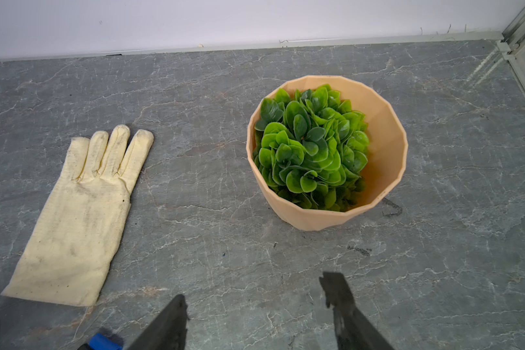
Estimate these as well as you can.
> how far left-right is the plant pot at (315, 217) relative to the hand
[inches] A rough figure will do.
right by 2 in
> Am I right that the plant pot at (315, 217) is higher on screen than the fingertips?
yes
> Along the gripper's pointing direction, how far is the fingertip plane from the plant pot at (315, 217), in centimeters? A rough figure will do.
8 cm
